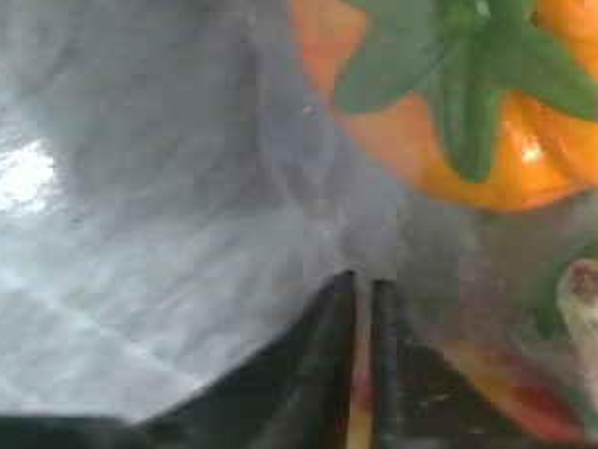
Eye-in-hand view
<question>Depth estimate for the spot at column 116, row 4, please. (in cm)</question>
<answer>14.1 centimeters</answer>
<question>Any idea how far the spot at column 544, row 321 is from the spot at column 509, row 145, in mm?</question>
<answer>51 millimeters</answer>
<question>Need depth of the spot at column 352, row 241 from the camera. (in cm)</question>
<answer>17.8 centimeters</answer>
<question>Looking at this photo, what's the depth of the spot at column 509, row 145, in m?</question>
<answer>0.100 meters</answer>
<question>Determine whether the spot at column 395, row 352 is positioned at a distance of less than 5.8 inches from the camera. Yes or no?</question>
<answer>yes</answer>
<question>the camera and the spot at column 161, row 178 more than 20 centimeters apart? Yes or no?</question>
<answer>no</answer>
